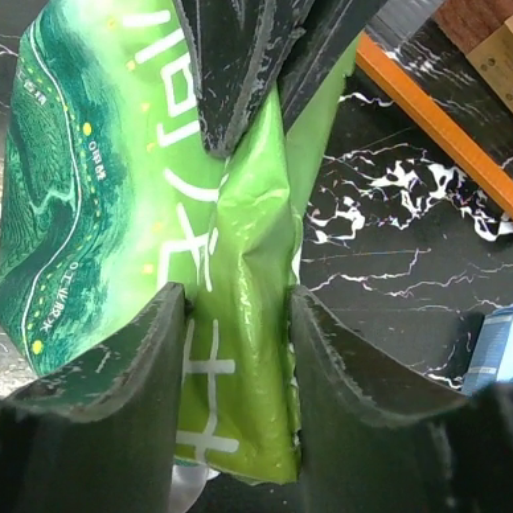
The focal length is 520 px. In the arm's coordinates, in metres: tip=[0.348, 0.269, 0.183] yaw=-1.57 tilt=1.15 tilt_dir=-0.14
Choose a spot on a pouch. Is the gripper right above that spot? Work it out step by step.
Pouch: pixel (107, 147)
Spot straight below the gripper: (238, 300)
Error right in the image ~ -0.039 m
Error up in the image ~ 0.053 m
Image right, in the arm's axes = (cos(yaw), sin(yaw)) = (cos(-1.57), sin(-1.57)) = (0.001, -1.000)
Image up, in the arm's axes = (-sin(yaw), cos(yaw)) = (1.000, 0.001)
Move = error right * image right + error up * image up = -0.039 * (0.001, -1.000) + 0.053 * (1.000, 0.001) = (0.053, 0.039) m
Target = tip + move = (0.348, 0.269) + (0.053, 0.039) = (0.401, 0.308) m
Distance to move = sqrt(0.053**2 + 0.039**2) = 0.066 m
Lined up (within 0.02 m)? 0.066 >= 0.02, so no
